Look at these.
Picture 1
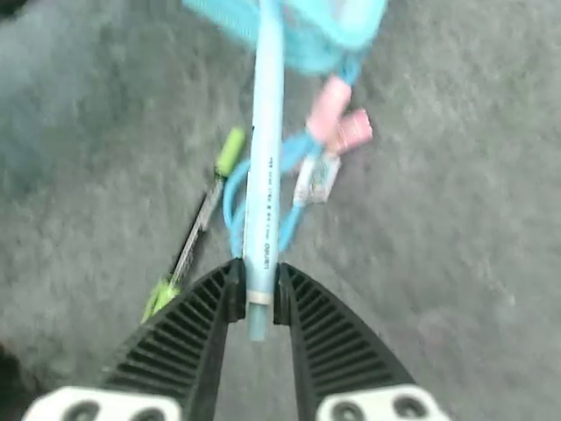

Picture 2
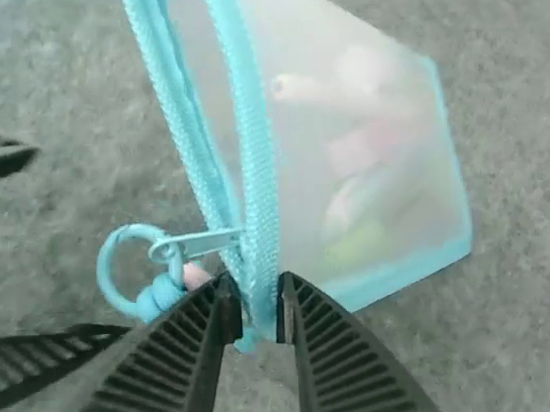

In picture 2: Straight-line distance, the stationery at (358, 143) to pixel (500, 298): 13 centimeters.
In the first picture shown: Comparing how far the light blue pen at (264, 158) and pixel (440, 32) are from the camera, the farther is pixel (440, 32).
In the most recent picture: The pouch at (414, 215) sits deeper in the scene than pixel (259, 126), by 14 centimeters.
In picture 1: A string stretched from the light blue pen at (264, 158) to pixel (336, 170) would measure 12 centimeters.
